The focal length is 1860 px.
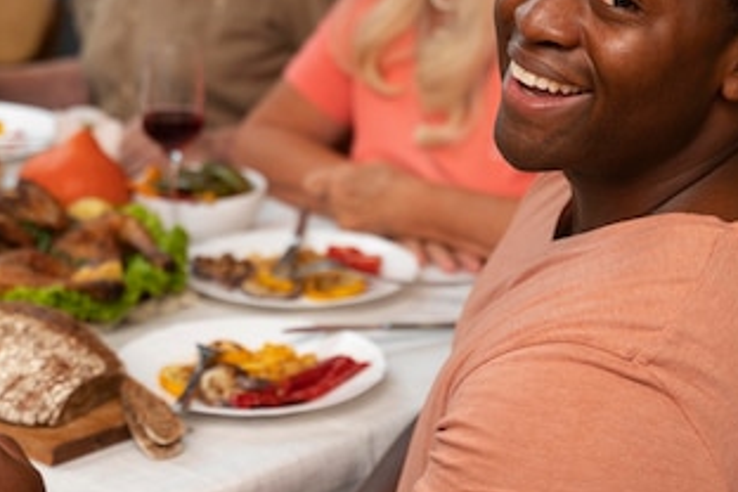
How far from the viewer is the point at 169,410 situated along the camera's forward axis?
1.68 meters

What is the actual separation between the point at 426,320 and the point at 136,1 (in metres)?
1.54

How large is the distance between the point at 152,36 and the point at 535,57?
2.07 meters

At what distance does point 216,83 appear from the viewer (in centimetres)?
330

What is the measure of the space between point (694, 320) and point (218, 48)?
2.12 m

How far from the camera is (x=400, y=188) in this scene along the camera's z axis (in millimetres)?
2311

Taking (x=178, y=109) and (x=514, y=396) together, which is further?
(x=178, y=109)

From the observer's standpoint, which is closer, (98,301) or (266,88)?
(98,301)

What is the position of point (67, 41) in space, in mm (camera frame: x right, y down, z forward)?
(-846, -574, 5186)

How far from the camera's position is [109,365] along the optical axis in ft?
5.61

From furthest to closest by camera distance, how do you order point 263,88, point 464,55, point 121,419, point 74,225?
point 263,88 > point 464,55 > point 74,225 > point 121,419

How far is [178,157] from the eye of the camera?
7.70ft

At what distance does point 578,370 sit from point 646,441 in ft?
0.21

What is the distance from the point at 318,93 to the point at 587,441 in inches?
62.7

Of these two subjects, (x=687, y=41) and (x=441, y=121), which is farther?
(x=441, y=121)

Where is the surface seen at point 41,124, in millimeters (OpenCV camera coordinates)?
(-496, -184, 2799)

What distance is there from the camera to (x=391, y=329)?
2.01 metres

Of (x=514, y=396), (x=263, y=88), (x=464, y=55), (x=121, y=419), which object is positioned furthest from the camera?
(x=263, y=88)

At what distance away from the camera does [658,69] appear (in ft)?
4.27

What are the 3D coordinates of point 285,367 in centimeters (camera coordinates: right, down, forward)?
(-8, 12, 182)

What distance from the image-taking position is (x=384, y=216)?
2.31m

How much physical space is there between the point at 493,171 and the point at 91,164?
0.57 meters

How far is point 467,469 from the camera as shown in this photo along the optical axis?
1.27 meters
